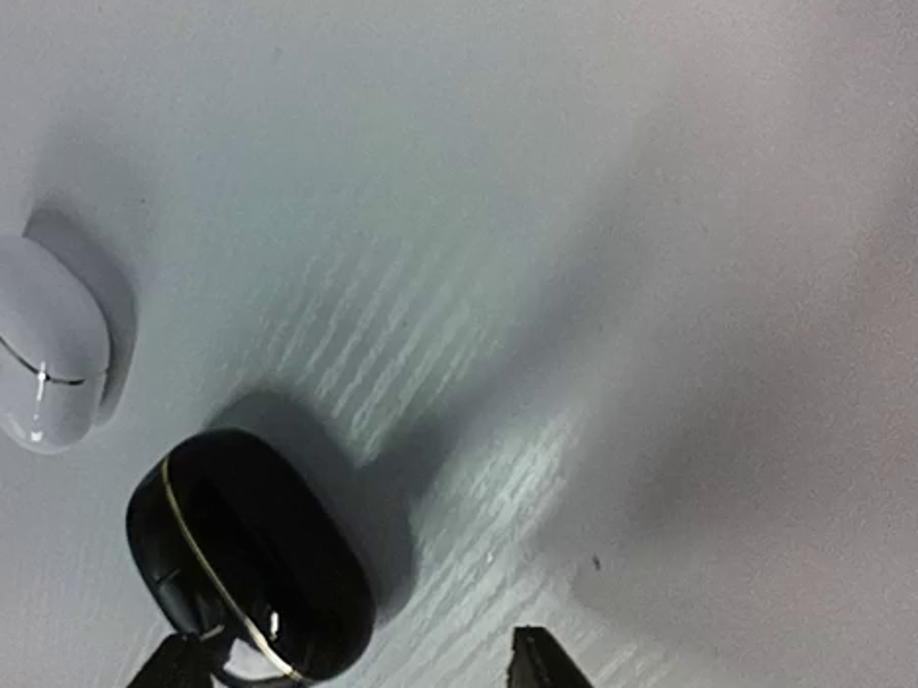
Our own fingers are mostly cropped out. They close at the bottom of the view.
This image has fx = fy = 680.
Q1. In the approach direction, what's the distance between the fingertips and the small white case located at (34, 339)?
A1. Still 61 millimetres.

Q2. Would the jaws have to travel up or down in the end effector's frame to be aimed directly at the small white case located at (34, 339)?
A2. The gripper should go up.

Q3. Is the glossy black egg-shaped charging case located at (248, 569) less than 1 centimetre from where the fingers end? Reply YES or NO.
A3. NO.

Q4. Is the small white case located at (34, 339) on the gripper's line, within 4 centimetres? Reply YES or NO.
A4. NO.

